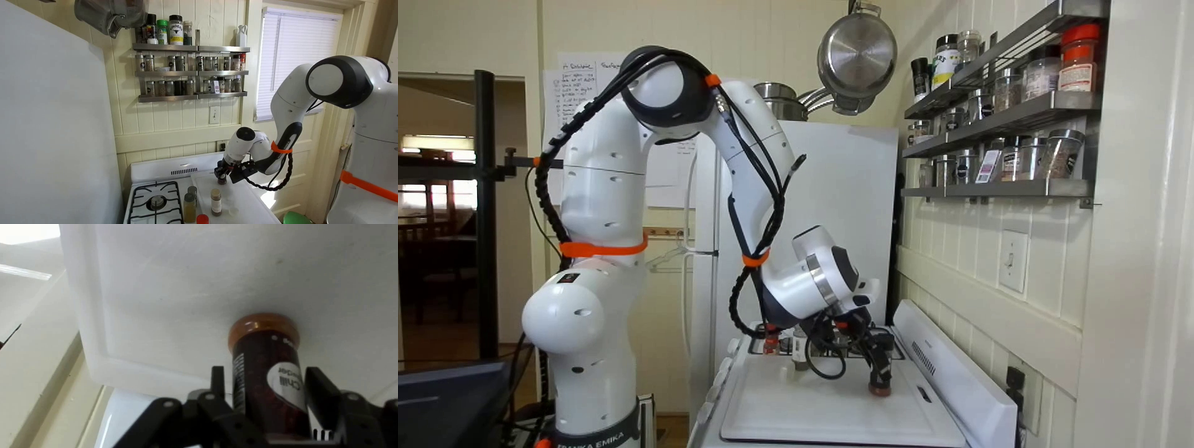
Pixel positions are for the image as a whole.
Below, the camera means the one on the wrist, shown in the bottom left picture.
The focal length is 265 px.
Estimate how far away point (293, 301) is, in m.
0.169
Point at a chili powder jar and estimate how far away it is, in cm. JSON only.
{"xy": [266, 378], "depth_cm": 15.1}
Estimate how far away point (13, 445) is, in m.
0.322
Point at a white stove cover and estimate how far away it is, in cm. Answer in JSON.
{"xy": [170, 326], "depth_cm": 19.6}
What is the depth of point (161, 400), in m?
0.117
